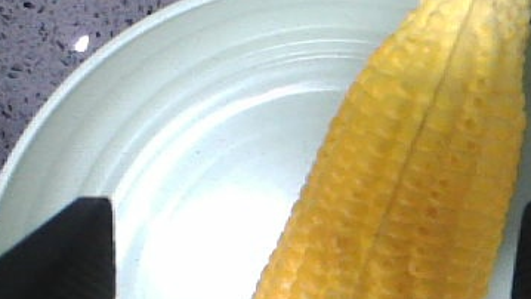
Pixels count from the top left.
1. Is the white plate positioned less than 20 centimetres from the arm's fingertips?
Yes
